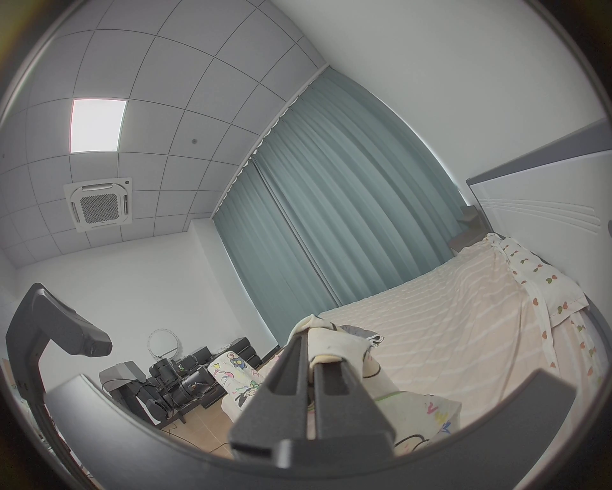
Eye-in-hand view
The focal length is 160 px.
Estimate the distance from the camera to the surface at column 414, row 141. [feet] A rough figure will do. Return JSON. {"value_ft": 4}
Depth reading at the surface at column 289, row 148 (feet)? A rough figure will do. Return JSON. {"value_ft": 6}
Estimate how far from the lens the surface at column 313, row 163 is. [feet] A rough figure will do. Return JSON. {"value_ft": 6}
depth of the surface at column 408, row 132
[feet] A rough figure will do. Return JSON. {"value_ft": 4}
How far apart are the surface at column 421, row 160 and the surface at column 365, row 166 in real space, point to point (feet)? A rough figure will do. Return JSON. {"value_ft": 2}
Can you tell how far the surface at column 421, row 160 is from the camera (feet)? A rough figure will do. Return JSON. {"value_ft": 4}
